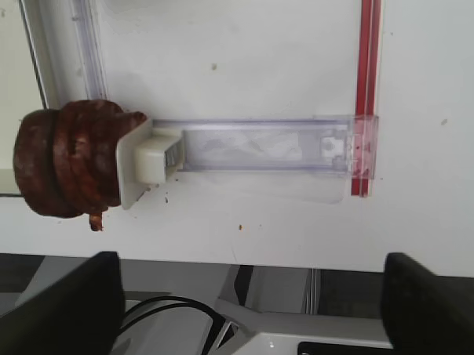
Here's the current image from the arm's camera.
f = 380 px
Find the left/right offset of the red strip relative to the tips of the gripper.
From here, 6.6 cm to the right.
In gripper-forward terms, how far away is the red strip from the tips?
That'd be 12.3 cm.
